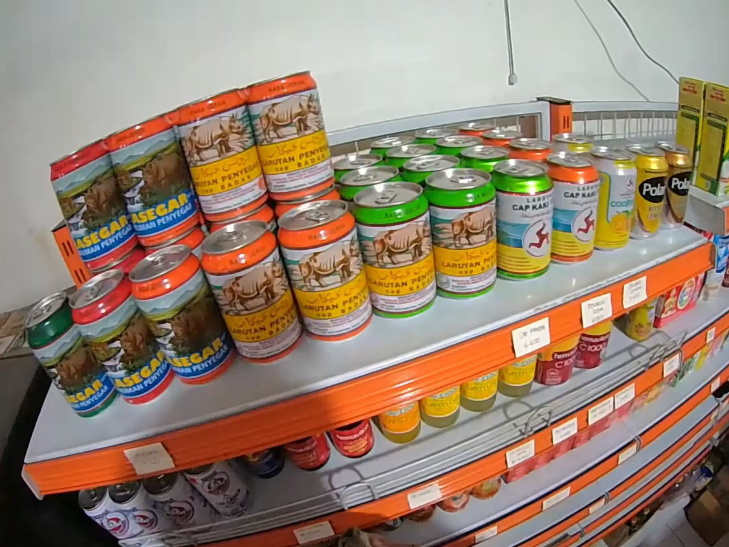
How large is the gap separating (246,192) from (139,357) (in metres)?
0.172

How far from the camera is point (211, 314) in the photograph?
1.046ft

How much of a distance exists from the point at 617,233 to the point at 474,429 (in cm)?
30.1

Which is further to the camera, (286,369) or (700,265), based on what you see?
(700,265)

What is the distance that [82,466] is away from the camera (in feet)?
0.849

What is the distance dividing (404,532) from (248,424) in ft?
1.495

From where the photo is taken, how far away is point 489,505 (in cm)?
58.5

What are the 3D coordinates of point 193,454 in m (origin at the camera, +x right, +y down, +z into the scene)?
(-0.150, 0.152, 0.293)

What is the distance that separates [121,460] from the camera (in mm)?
275

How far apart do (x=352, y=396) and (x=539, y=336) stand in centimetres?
17.9

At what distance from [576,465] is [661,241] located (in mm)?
441

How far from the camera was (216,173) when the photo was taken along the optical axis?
1.045 feet

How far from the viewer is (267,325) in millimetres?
320

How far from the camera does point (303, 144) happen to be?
32.9 centimetres

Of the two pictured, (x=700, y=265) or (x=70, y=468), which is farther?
(x=700, y=265)

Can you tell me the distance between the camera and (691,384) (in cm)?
69.8

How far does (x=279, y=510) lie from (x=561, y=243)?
437 millimetres

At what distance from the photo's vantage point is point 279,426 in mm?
307

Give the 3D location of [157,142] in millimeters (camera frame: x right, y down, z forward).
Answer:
(-177, -113, 293)

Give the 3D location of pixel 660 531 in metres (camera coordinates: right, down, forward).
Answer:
(1.421, 1.248, 1.214)
